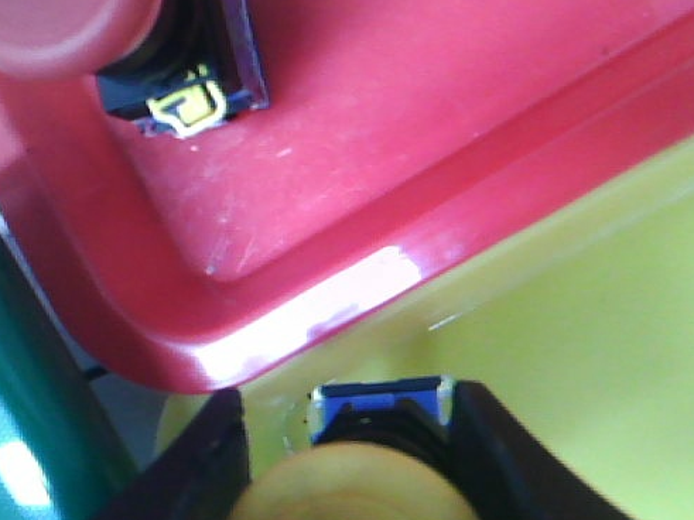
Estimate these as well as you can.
(1) How far from the camera would you say pixel (129, 77) is in centimetres? Reply in plain English.
Solution: Pixel (129, 77) sits 14.0 cm from the camera.
(2) What is the distance between the camera and pixel (590, 493) in centimetres? Reply in plain English.
Solution: The camera sees pixel (590, 493) at a depth of 8.1 cm.
(3) What's the depth to pixel (74, 404) in centimetres? Reply in plain English.
Solution: From where the picture was taken, pixel (74, 404) is about 13.5 cm away.
(4) Pixel (542, 44) closer than 7 cm to the lens? True or false?
Solution: False
(5) Pixel (542, 44) and pixel (209, 365): distance in centimetres? Reply in plain English.
Solution: A straight line from pixel (542, 44) to pixel (209, 365) would be 11.2 cm long.
(6) I need to know: is pixel (209, 365) over 10 cm from the camera? True or false?
Solution: True
(7) Check: pixel (286, 355) nearer than 20 cm to camera? True or false?
Solution: True
(8) I want to know how far pixel (38, 338) is from the camera. [centimetres] Reply in plain English.
Solution: Pixel (38, 338) lies at roughly 13.5 cm from the camera.
